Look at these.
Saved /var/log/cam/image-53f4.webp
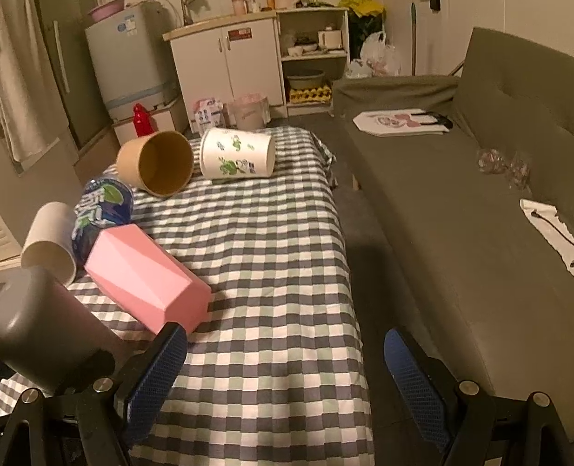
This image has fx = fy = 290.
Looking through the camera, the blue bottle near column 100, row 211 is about 0.234m away.
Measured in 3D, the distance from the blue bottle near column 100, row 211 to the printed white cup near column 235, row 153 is 0.166m.
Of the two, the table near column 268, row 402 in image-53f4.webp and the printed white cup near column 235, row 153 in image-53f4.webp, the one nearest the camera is the table.
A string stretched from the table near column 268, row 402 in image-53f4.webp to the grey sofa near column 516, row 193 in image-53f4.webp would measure 0.818m.
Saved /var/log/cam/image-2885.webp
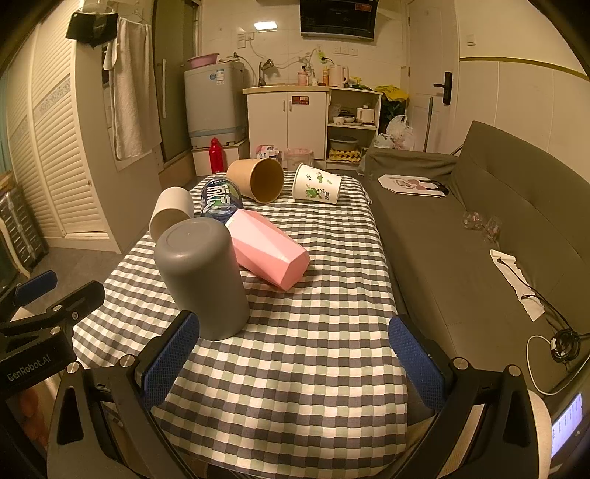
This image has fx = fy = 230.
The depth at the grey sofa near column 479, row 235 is 0.688m.
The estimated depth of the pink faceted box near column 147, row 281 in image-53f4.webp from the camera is 0.178m.
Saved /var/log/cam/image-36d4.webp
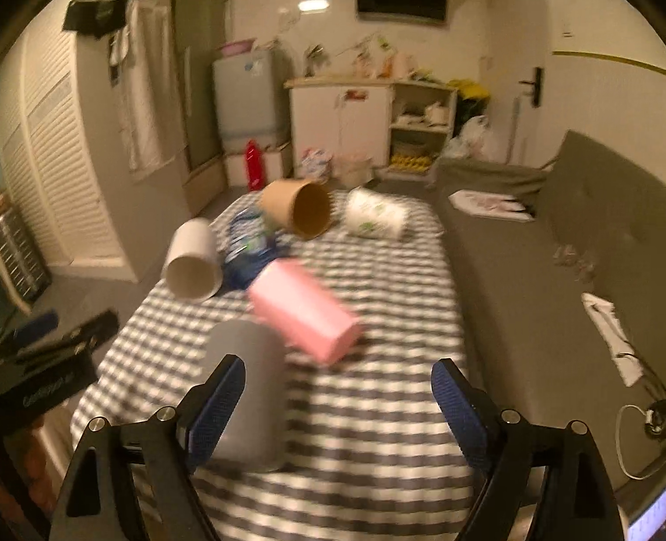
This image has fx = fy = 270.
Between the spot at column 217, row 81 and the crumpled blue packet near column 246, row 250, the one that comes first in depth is the crumpled blue packet near column 246, row 250.
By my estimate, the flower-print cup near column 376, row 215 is 0.368m from the camera.
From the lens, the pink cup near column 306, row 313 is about 0.222m away.
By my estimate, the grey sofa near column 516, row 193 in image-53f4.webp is 0.604m from the camera.
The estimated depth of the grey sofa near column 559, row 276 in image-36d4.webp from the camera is 0.621m.
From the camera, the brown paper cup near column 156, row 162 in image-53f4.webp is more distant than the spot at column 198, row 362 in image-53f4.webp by 0.187m.
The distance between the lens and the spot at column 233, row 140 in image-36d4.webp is 1.817m.
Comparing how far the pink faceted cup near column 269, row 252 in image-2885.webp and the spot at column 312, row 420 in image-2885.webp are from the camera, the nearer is the spot at column 312, row 420 in image-2885.webp.
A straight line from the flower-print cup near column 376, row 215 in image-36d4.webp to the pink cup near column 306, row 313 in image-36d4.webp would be 0.203m long.
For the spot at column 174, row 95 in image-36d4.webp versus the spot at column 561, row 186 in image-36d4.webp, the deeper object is the spot at column 174, row 95 in image-36d4.webp.
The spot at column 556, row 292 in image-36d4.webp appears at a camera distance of 0.568m.
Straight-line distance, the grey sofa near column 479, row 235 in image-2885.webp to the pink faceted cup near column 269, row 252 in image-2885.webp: 0.893m.
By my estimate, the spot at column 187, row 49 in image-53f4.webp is 1.548m from the camera.
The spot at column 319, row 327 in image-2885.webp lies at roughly 0.216m from the camera.
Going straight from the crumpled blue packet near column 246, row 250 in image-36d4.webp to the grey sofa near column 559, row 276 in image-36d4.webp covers 0.862m.
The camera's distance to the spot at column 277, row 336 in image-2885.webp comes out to 0.208m.
